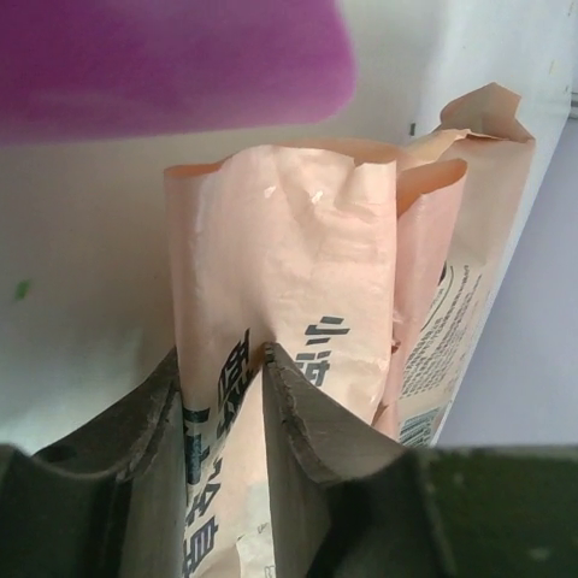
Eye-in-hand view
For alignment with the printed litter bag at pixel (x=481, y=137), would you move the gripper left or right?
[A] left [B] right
[B] right
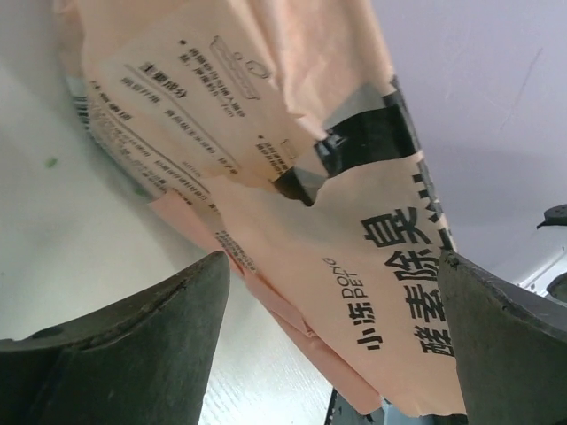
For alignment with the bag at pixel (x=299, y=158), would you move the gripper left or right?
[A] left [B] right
[A] left
